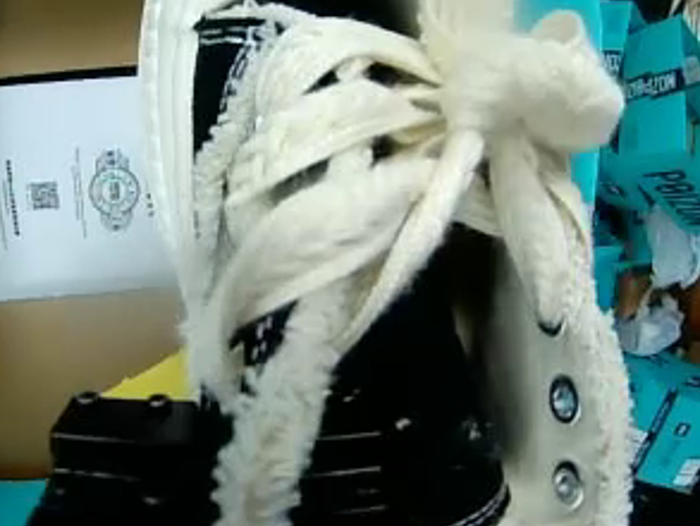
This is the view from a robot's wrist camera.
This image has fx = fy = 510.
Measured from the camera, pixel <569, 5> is 14 cm away.
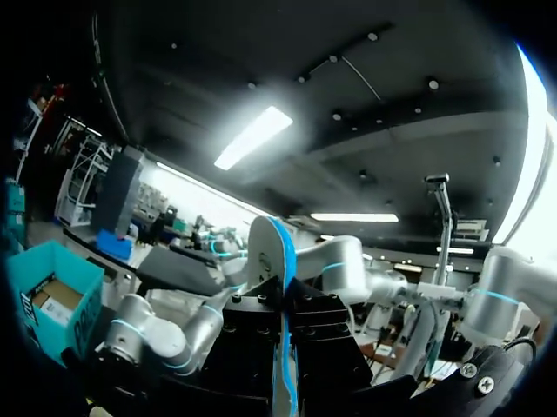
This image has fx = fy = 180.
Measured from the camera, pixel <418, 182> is 259 cm away.
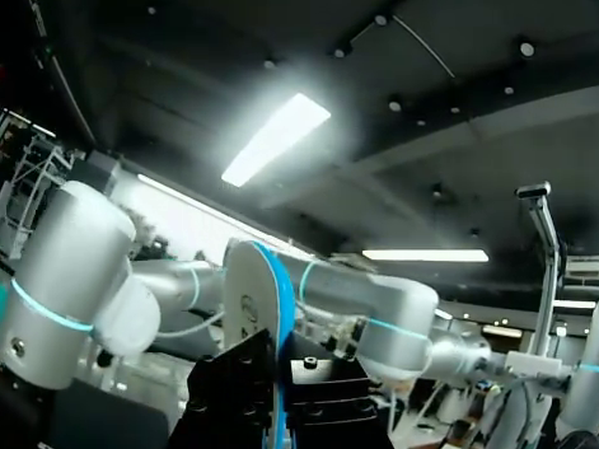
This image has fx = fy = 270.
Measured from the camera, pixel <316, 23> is 169 cm away.
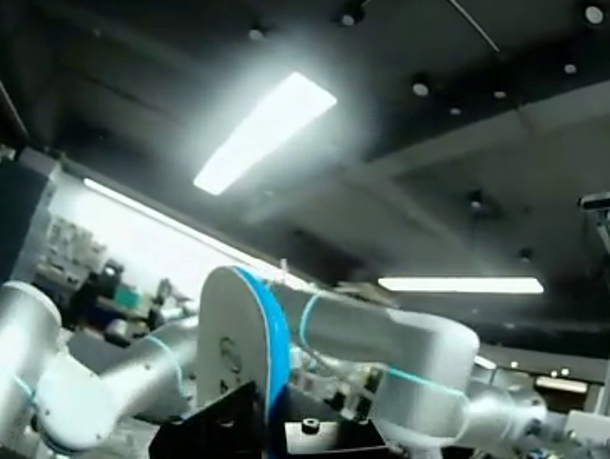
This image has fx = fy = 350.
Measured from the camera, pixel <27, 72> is 284 cm away.
